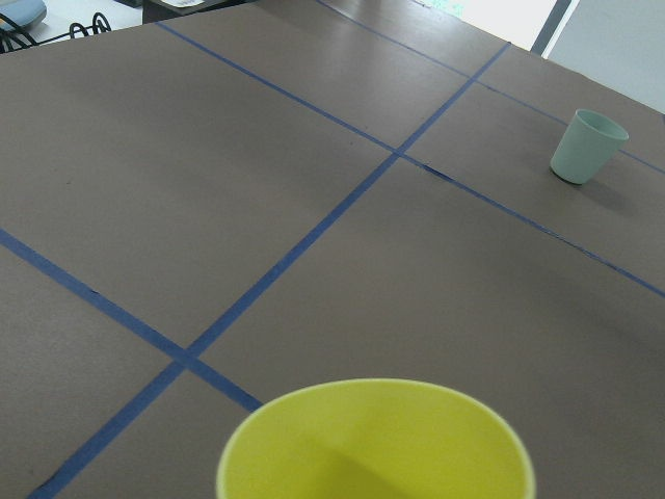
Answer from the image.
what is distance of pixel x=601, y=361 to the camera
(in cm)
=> 43.1cm
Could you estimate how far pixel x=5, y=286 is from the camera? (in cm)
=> 32.2cm
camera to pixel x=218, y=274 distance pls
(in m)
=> 0.380m
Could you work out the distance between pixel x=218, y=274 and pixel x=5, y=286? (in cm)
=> 14.2cm
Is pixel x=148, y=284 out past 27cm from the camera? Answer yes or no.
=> Yes
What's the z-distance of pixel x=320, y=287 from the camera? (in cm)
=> 40.0cm
